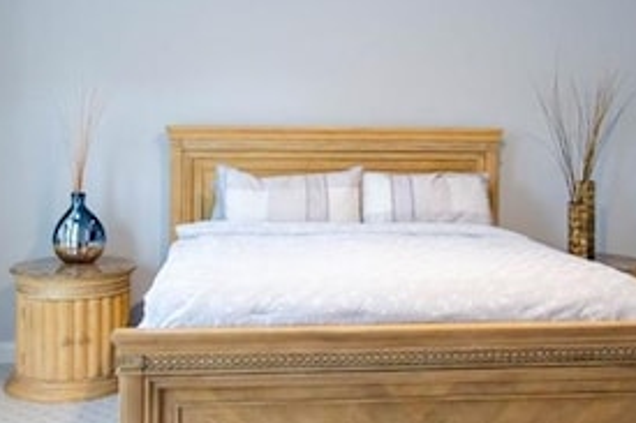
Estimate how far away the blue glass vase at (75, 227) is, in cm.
391.4
